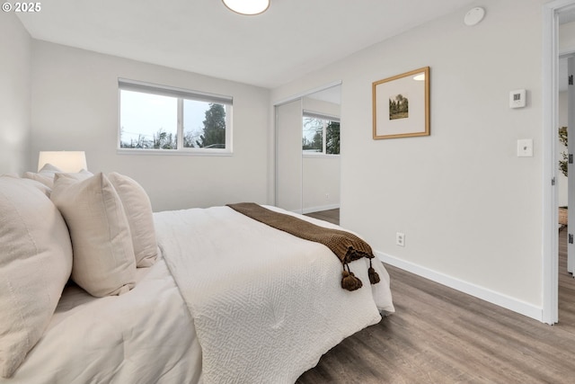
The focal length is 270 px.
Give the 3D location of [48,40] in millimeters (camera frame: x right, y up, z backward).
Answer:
(-2543, 1603, -2918)

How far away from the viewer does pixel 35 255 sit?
82cm

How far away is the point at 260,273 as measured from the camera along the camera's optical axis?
1.23 metres

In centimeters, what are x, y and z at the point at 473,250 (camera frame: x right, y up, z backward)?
(153, -48, -225)

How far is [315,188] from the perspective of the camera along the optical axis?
4.31 meters

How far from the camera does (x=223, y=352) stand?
104 centimetres

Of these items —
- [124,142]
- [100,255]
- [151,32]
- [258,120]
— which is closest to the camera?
[100,255]

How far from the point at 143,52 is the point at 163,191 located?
169 cm

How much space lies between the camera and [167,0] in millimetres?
2184

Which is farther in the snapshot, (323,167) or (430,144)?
(323,167)

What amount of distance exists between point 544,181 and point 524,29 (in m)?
1.07

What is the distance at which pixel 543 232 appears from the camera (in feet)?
6.11

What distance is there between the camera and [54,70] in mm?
2988

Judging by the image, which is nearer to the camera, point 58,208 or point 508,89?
point 58,208

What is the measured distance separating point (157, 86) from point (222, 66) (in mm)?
892

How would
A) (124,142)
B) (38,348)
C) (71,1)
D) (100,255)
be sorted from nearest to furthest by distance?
(38,348), (100,255), (71,1), (124,142)

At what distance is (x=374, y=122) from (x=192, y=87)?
8.38 feet

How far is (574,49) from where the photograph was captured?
2.38 meters

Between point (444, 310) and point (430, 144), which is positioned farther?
point (430, 144)

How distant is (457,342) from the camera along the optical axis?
1.64m

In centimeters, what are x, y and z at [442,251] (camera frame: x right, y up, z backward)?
(139, -53, -246)

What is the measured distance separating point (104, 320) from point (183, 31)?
106 inches

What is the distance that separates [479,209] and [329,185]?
2084mm
